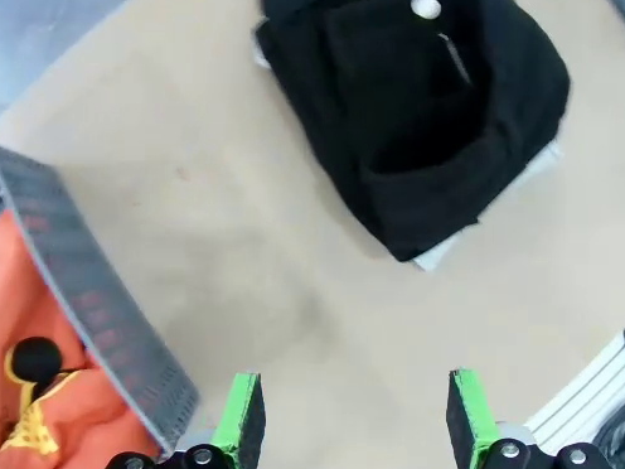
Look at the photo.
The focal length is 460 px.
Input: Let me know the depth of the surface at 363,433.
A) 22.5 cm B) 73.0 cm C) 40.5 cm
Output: C) 40.5 cm
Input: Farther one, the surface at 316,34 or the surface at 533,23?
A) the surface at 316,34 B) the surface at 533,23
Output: A) the surface at 316,34
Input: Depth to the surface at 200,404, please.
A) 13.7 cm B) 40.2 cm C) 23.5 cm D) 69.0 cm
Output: B) 40.2 cm
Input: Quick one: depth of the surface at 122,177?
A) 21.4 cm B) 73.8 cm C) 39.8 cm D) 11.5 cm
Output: C) 39.8 cm
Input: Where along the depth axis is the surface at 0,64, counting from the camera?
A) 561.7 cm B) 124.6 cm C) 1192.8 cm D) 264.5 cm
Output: B) 124.6 cm
